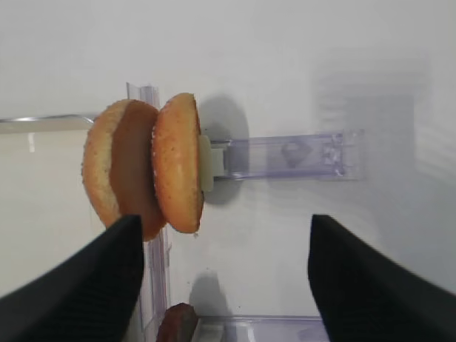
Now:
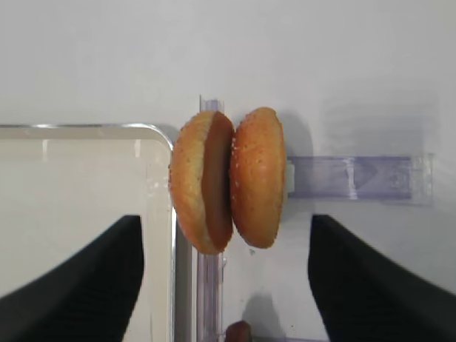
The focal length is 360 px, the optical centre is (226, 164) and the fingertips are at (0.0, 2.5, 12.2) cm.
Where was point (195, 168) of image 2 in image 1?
[102, 160]
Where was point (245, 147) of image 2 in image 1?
[159, 136]
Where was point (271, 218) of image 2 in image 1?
[188, 204]
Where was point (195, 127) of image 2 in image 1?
[106, 118]
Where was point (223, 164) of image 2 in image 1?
[145, 153]
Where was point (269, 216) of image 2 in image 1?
[186, 203]
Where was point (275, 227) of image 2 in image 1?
[196, 213]
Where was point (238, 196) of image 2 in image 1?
[157, 184]
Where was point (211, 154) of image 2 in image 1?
[123, 144]
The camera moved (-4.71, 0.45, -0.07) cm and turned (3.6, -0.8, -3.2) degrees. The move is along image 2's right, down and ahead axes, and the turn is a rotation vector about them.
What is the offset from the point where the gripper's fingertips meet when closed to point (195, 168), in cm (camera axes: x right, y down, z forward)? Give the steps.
Same point in image 1: (102, 160)
Lens distortion: small
Without the rotation = (102, 160) rotated by (-3.6, 0.8, 3.2) degrees = (107, 176)
Parallax in x = 107 - 195 = -88 px
Pixels from centre = 107 - 226 = -119 px
Depth = (focal length * move right - pixels from centre * move ahead) / parallax = (360 * (-4.71) - (-119) * (-0.07)) / (-88) = (-1695.6 - 8.33) / (-88) = -1703.93 / (-88) = 19.4 cm
Right of the camera = (x - centre x) * depth / focal length = (195 - 226) * 19.4 / 360 = -1.7 cm
Down from the camera = (y - centre y) * depth / focal length = (168 - 164) * 19.4 / 360 = 0.2 cm
Offset = (right, down, depth) - fingertips = (-1.7, 0.2, 19.4) - (0.0, 2.5, 12.2) = (-1.7, -2.3, 7.2) cm
Between the fingers? no
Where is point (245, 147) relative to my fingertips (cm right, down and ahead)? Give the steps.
Same point in image 1: (159, 136)
Lens distortion: small
Without the rotation = (159, 136) rotated by (-3.6, 0.8, 3.2) degrees = (165, 155)
Parallax in x = 165 - 245 = -80 px
Pixels from centre = 165 - 226 = -61 px
Depth = (focal length * move right - pixels from centre * move ahead) / parallax = (360 * (-4.71) - (-61) * (-0.07)) / (-80) = (-1695.6 - 4.27) / (-80) = -1699.87 / (-80) = 21.2 cm
Right of the camera = (x - centre x) * depth / focal length = (245 - 226) * 21.2 / 360 = 1.1 cm
Down from the camera = (y - centre y) * depth / focal length = (147 - 164) * 21.2 / 360 = -1.0 cm
Offset = (right, down, depth) - fingertips = (1.1, -1.0, 21.2) - (0.0, 2.5, 12.2) = (1.1, -3.5, 9.0) cm
Between the fingers? no
